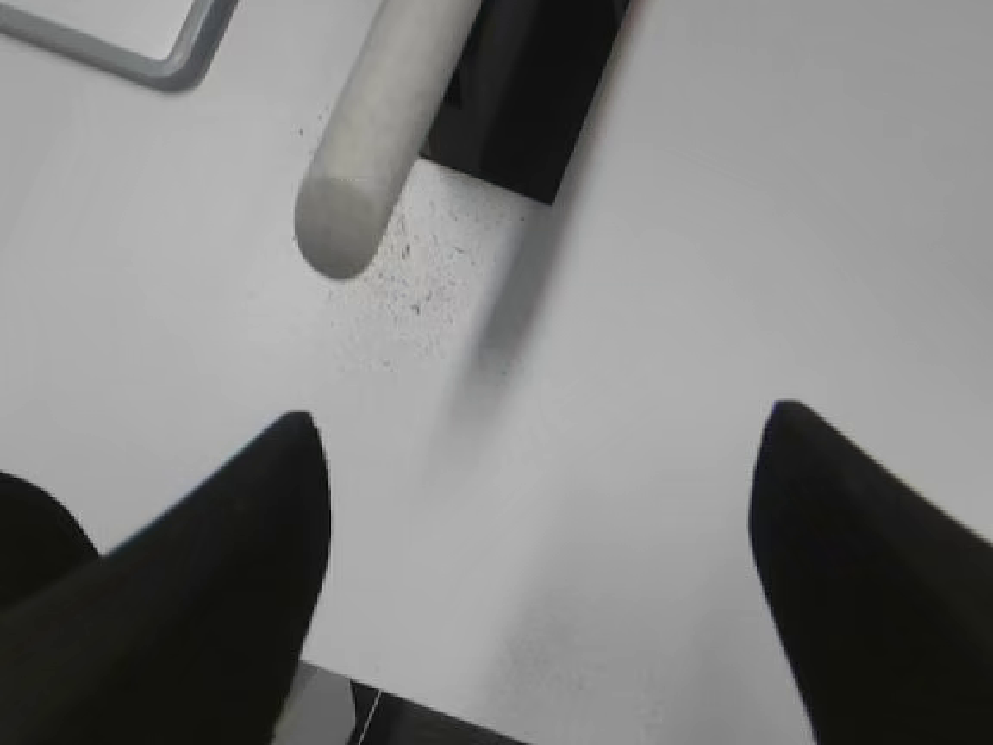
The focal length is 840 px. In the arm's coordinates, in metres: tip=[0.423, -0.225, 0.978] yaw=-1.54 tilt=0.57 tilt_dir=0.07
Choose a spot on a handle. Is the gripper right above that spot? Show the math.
Handle: at (392, 93)
Where the gripper would land: (550, 443)
Offset right in the image: about -0.032 m
Offset up in the image: about 0.074 m
Image right, in the arm's axes = (cos(yaw), sin(yaw)) = (cos(-1.54), sin(-1.54)) = (0.031, -1.000)
Image up, in the arm's axes = (-sin(yaw), cos(yaw)) = (1.000, 0.031)
Move = offset right * image right + offset up * image up = -0.032 * (0.031, -1.000) + 0.074 * (1.000, 0.031) = (0.073, 0.034) m
Goal = tip + move = (0.423, -0.225) + (0.073, 0.034) = (0.496, -0.191) m
Length of the move = sqrt(0.073^2 + 0.034^2) = 0.081 m
Lined up (within 0.02 m)? 0.081 >= 0.02, so no
